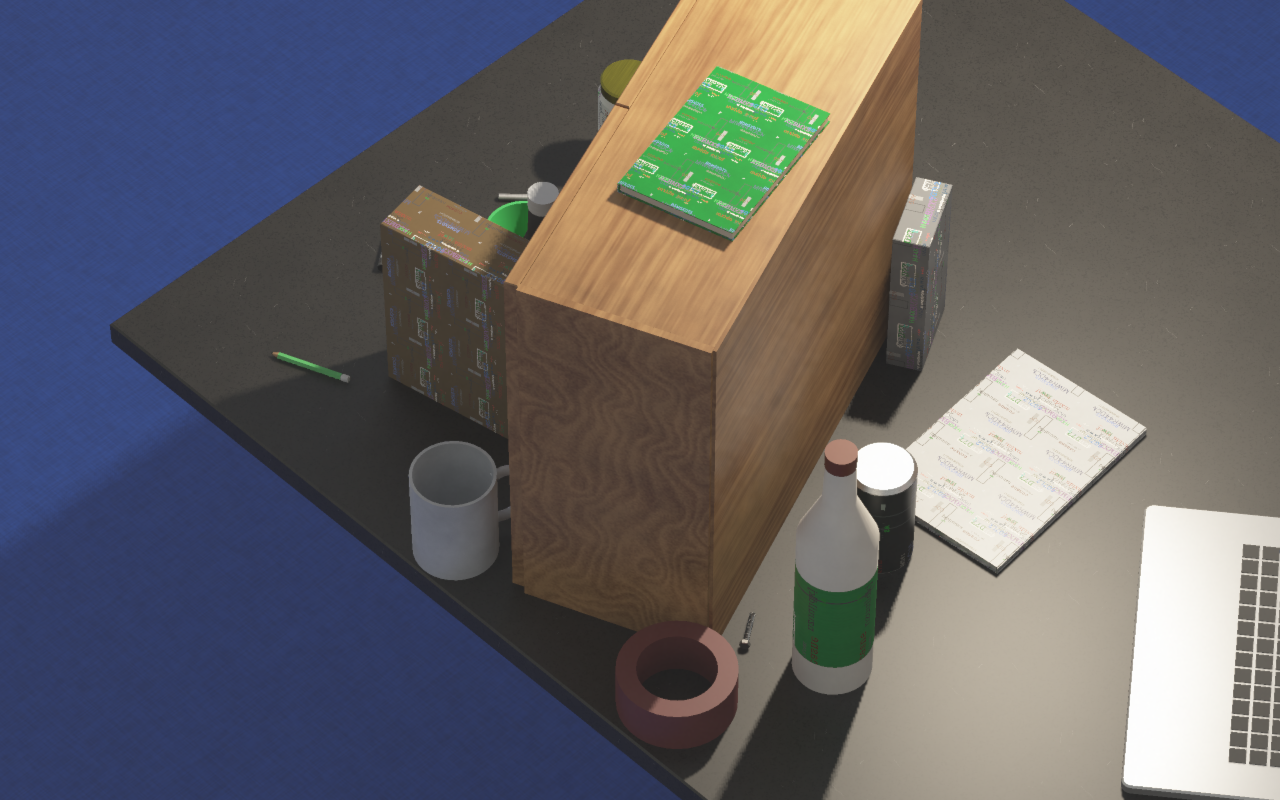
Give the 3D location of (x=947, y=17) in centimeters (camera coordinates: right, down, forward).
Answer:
(32.3, -40.2, 533.6)

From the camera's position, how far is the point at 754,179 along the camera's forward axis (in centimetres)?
457.6

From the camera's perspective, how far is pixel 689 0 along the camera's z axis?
4.747 meters

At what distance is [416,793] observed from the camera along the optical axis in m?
5.813

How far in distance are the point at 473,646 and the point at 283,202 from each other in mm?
767

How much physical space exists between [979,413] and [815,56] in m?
0.452

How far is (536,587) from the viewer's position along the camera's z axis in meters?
4.802

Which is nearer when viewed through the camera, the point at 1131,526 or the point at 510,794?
the point at 1131,526

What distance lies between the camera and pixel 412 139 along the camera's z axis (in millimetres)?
5217

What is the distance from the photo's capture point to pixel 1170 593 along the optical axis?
4.800 m

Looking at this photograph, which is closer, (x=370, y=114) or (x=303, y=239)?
(x=303, y=239)

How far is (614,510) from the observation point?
15.312 ft

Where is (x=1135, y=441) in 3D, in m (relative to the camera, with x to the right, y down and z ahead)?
(0.482, 0.040, 4.936)

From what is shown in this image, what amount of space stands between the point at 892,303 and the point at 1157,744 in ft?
1.774

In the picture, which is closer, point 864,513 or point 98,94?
point 864,513

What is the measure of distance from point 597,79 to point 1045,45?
1.545ft

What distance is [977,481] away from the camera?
4.896 metres
